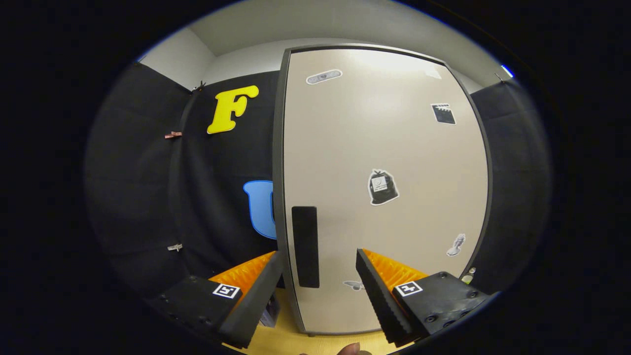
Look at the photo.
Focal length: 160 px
Question: If you stretched a string from the shoe cabinet door at column 384, row 148 straight to the spot at column 250, row 140, how long would it be (centimetres)?
Answer: 63.0 cm

Question: how far away is the shoe cabinet door at column 384, row 148 from the camera in this shot
Give it in centimetres.
Answer: 19.5 cm

Question: Distance from camera to the spot at column 353, row 71: does it exceed 44 cm?
Answer: no

